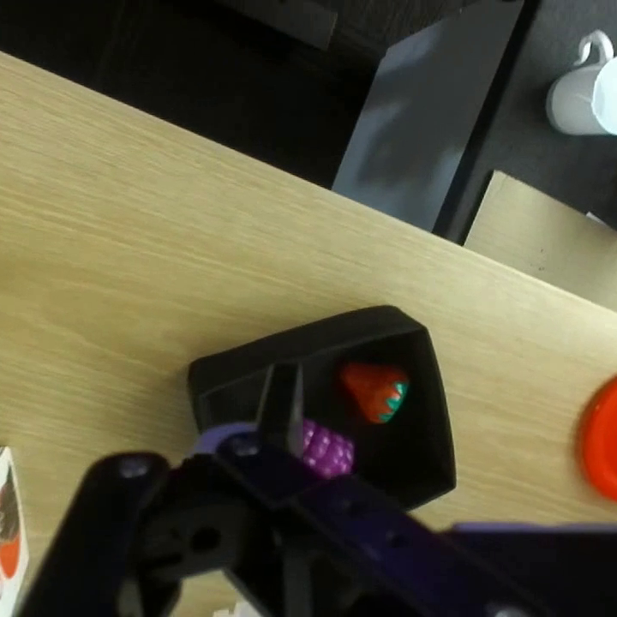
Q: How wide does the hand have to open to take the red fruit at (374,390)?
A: 4.4 cm
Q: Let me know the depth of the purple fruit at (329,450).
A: 45.8 cm
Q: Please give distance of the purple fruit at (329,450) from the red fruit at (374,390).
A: 5.5 cm
